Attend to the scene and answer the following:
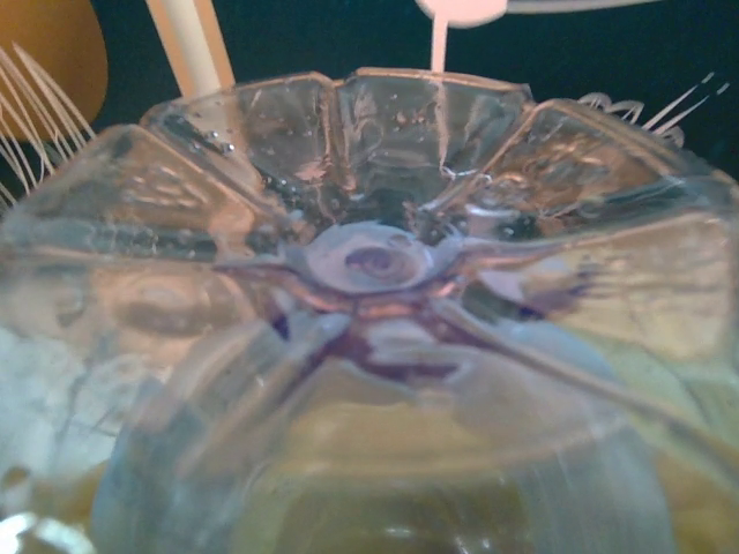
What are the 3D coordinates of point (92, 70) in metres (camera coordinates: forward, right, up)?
(0.312, -0.191, 0.146)

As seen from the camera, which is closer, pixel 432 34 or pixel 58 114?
pixel 432 34

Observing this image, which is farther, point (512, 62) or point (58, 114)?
point (58, 114)

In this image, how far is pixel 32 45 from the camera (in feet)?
1.016

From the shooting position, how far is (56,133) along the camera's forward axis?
1.186 feet

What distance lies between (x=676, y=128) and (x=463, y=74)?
0.118 metres

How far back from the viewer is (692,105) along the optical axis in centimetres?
23.4

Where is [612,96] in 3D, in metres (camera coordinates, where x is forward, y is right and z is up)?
(0.240, 0.129, 0.099)

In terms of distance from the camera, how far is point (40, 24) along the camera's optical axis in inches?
11.68

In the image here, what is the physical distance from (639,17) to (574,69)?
0.034 metres

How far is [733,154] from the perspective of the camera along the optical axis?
9.65 inches

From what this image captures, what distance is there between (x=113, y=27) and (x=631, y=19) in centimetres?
29.6

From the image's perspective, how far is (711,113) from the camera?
0.234 meters

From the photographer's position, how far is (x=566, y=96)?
0.805 feet

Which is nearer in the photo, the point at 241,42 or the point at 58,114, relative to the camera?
the point at 241,42

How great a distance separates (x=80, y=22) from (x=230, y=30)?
0.106 meters

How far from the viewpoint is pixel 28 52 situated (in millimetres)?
314

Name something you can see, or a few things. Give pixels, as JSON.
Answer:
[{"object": "clear plastic bottle", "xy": [370, 267]}]
